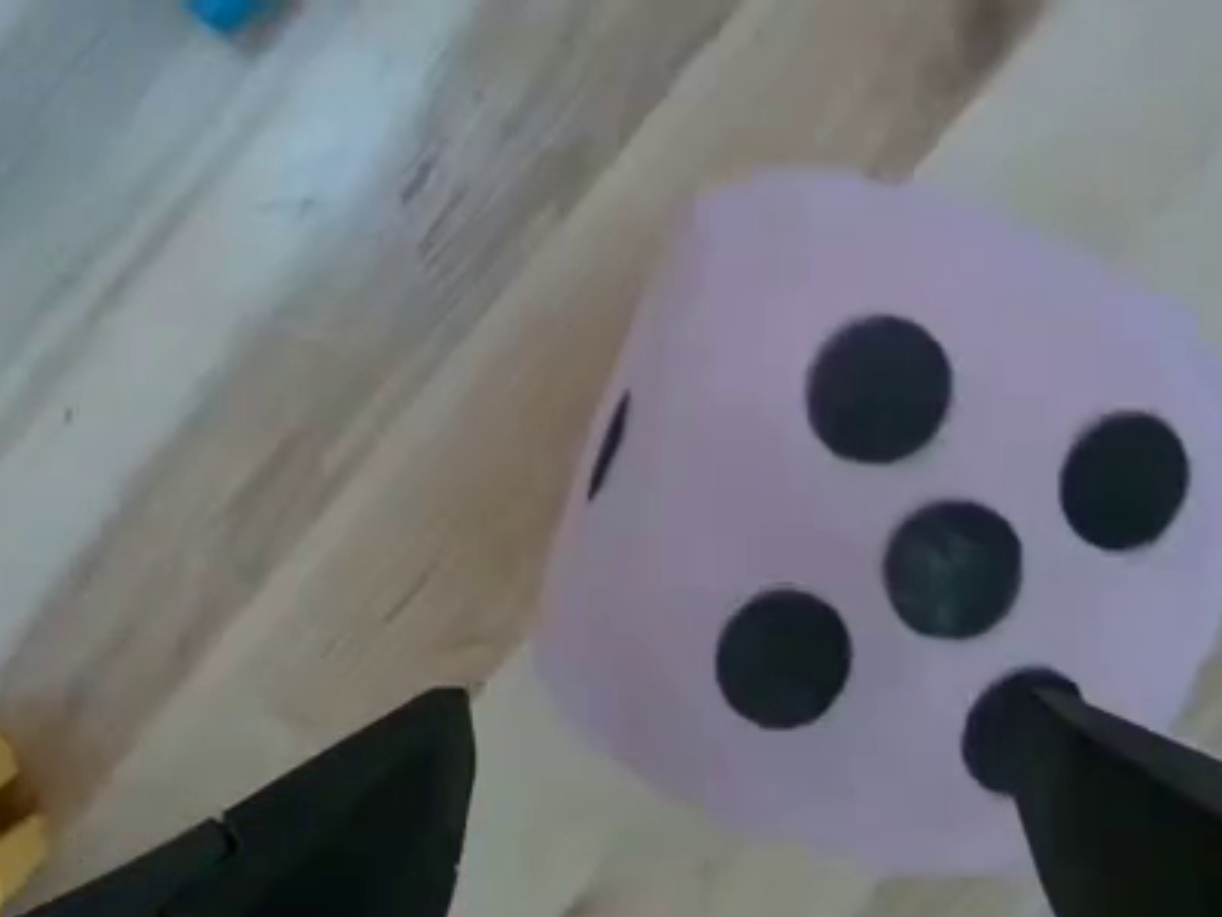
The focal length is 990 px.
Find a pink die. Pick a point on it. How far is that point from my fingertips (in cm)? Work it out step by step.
Where the fingertips would meet: at (759, 730), depth ≈ 11.0 cm
Pink die: at (909, 504), depth ≈ 11.5 cm
Ahead = object depth - fingertip depth = 11.5 - 11.0 = 0.5 cm
Right of the fingertips ≈ 1.8 cm
Down from the fingertips ≈ -2.5 cm
Straight-line distance = √(ahead² + right² + down²) = √(0.5² + 1.8² + (-2.5)²) = 3.1 cm
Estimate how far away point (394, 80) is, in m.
0.170
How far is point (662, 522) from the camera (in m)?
0.117
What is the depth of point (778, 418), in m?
0.113
